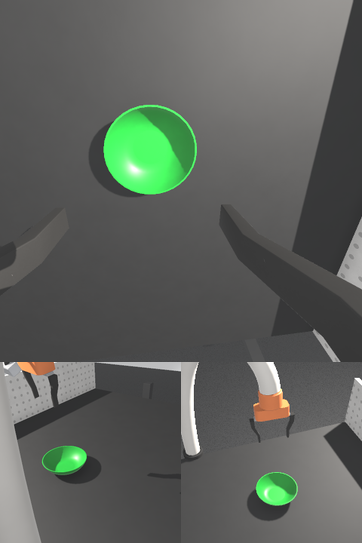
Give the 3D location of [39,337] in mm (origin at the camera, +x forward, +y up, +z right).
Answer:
(603, -547, -497)

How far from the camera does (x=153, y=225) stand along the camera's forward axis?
46.2 cm

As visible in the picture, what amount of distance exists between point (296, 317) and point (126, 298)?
24.39 inches

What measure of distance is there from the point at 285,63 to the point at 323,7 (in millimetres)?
83

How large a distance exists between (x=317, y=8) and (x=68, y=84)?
1.354ft

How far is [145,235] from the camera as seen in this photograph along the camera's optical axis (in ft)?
1.55

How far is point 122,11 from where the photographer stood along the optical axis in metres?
0.28

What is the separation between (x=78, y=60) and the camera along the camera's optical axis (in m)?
0.29

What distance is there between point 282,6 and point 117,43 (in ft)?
0.85

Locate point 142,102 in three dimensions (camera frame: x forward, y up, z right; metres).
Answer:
(0.335, 0.141, -0.071)

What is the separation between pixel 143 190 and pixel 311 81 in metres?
0.36

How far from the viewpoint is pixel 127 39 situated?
291 millimetres

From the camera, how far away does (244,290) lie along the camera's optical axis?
2.080 ft

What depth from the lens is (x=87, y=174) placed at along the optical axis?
376 mm

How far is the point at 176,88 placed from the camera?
1.103ft

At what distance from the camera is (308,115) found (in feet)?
1.32

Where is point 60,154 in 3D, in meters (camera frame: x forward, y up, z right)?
(0.348, 0.053, -0.240)
